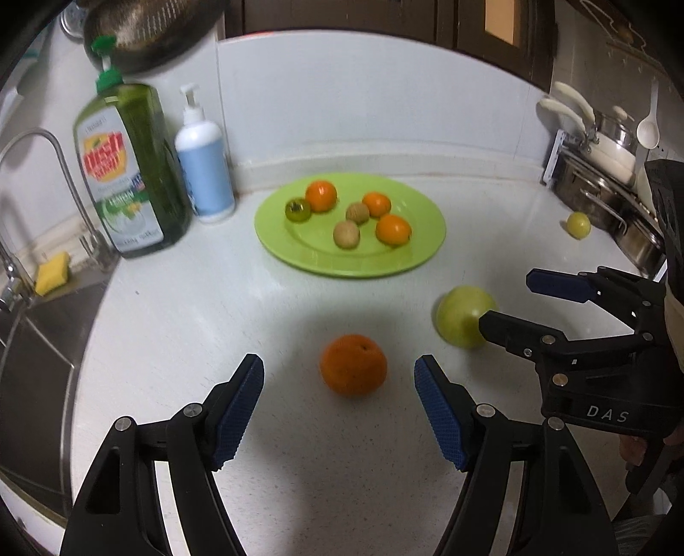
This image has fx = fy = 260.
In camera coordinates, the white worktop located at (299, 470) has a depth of 13.4 cm.
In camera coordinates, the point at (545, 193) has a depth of 45.8 cm.
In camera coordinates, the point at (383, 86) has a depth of 31.1 cm.
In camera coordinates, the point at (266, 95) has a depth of 28.5 cm.
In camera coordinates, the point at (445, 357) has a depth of 18.9 cm.
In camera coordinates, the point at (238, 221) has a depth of 31.9 cm.
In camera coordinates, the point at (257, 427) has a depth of 15.2 cm.
